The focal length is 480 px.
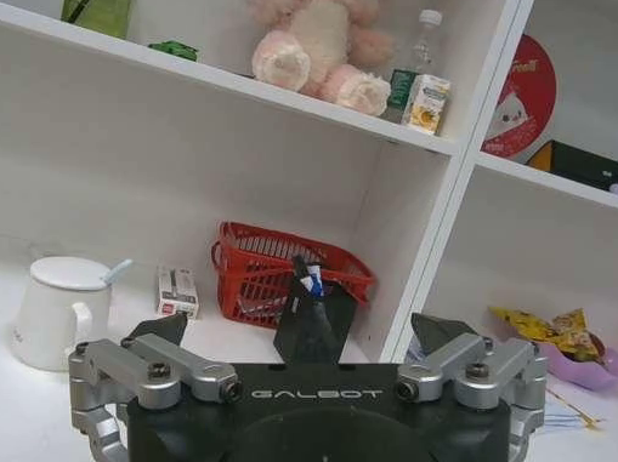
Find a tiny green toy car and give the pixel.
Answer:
(175, 51)

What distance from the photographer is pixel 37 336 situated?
45.9 centimetres

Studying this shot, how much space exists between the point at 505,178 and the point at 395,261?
34.9 cm

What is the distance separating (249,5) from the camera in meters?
0.661

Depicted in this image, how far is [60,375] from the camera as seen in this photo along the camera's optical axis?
18.63 inches

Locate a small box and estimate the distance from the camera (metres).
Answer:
[176, 289], 0.715 metres

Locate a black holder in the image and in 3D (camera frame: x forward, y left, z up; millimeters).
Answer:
[313,312], at (620, -5, -105)

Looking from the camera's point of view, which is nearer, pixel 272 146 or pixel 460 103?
pixel 460 103

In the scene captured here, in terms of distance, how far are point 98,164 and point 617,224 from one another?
1.052 metres

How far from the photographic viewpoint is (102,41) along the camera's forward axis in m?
0.504

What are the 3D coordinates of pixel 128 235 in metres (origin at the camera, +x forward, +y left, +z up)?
(0.808, 0.315, -0.008)

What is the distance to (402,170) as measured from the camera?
30.73 inches

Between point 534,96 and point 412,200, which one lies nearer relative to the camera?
point 412,200

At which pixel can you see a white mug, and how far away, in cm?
[66, 309], 45.8 cm

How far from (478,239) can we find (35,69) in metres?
0.861

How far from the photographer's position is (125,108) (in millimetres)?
750

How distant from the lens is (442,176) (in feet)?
2.180

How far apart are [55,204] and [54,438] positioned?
479mm

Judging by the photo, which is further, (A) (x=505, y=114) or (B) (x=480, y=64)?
(A) (x=505, y=114)

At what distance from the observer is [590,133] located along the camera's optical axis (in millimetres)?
976

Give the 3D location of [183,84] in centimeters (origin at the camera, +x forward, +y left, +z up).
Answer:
(74.1, 20.0, 23.6)
